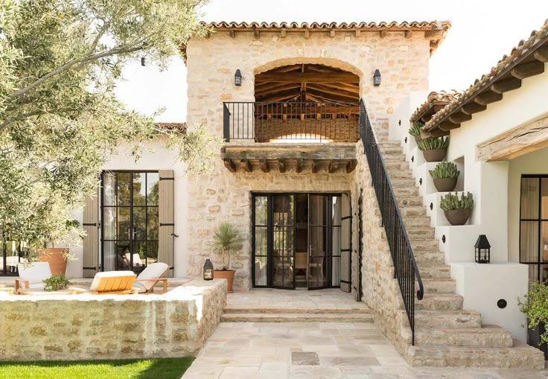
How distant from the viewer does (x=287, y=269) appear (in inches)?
370

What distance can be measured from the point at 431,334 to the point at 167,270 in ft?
19.4

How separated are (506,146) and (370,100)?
4480mm

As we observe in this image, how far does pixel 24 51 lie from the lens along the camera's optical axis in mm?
4117

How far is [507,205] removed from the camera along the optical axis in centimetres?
571

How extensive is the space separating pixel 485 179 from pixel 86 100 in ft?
16.5

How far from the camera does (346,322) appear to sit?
6926 mm

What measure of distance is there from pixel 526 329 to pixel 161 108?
207 inches

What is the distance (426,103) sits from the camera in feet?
21.7

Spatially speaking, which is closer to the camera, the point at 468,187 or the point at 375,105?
the point at 468,187

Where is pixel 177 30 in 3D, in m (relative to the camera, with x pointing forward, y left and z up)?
(4.85, 1.11, 1.82)

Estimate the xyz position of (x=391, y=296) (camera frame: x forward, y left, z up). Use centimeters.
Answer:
(561, -156, -142)

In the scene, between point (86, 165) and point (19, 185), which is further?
point (86, 165)

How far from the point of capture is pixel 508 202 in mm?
6121

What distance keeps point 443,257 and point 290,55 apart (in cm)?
544

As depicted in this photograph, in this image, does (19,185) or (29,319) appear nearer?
(19,185)

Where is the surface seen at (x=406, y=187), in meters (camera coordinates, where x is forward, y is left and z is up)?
(7.31, -2.29, 0.04)

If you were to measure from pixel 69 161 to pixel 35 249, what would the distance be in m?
1.04

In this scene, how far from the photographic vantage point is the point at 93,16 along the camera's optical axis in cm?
465

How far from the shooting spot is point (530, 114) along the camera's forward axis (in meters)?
4.52

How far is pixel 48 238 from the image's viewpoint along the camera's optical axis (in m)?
4.36

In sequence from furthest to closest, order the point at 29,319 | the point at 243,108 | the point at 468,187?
the point at 243,108 > the point at 468,187 > the point at 29,319

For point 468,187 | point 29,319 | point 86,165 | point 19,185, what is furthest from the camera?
point 468,187
